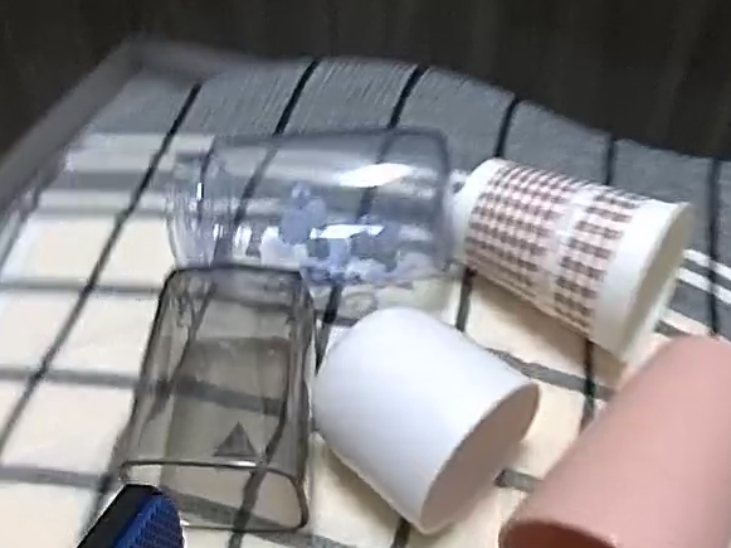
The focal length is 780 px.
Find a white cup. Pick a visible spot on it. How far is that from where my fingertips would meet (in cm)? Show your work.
Where the fingertips would meet: at (478, 488), depth ~ 12.9 cm
White cup: at (429, 415), depth ~ 25.2 cm
Ahead = object depth - fingertip depth = 25.2 - 12.9 = 12.3 cm
Right of the fingertips ~ -1.5 cm
Down from the fingertips ~ 1.0 cm
Total distance = sqrt(ahead**2 + right**2 + down**2) = sqrt(12.3**2 + (-1.5)**2 + 1.0**2) = 12.4 cm
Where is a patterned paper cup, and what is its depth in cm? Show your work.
Pixel: (597, 256)
Opposite edges: (548, 312), (581, 180)
Span in pixels = sqrt((581 - 548)**2 + (312 - 180)**2) = 136 px
Actual span ~ 5.8 cm
Distance from the camera = focal length * actual span / span in pixels = 780 * 5.8 / 136 = 33.3 cm
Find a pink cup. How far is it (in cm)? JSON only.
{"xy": [624, 541], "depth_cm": 21.8}
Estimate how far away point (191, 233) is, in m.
0.313
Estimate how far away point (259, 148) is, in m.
0.323
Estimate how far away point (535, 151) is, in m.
0.436
